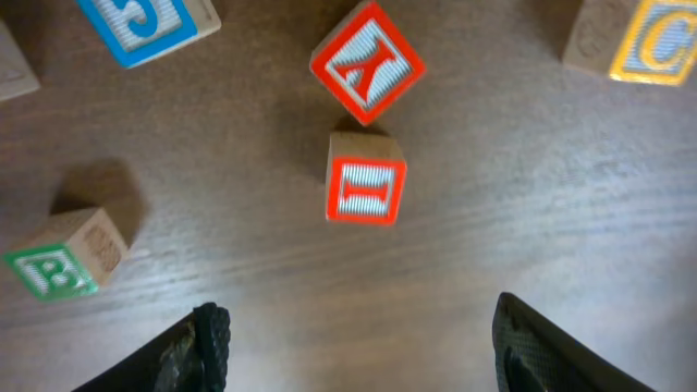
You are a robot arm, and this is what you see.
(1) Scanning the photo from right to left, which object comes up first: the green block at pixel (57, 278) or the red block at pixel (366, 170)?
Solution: the red block
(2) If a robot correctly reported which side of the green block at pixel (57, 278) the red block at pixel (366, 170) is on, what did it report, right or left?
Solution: right
